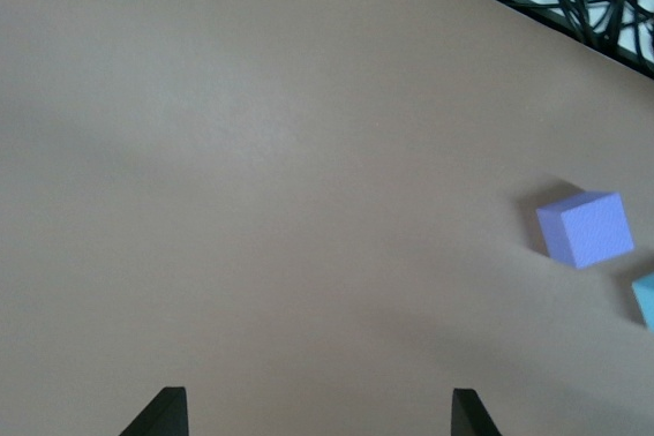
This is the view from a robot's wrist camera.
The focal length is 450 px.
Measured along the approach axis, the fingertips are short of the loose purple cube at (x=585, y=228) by 282mm.
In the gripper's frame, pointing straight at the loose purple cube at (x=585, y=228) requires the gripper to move up.
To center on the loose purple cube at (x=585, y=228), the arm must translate right.
